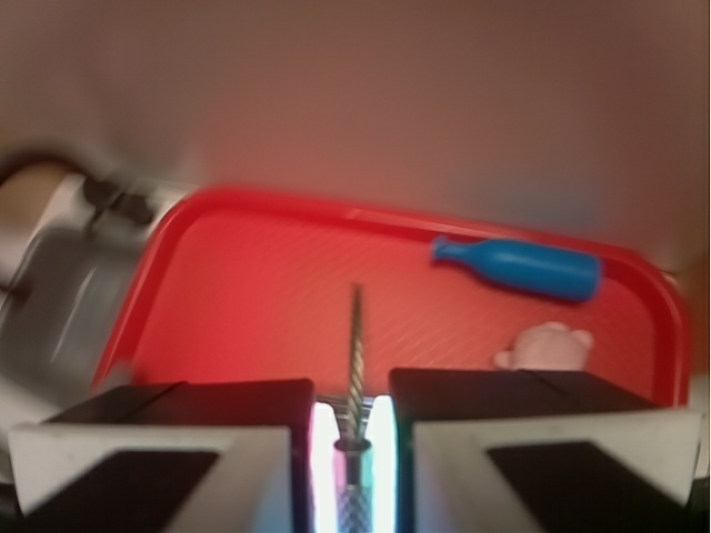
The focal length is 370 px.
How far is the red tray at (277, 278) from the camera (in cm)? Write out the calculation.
True span ≈ 41.9 cm
Edge pixels: (133, 285), (684, 308)
Span in the image = √((684 - 133)² + (308 - 285)²) = 551 px
Depth = focal length · true span / span in the image = 370 · 41.9 / 551 = 28.1 cm
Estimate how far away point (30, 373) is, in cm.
30.5
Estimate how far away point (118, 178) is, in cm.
35.0
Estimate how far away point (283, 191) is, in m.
0.310
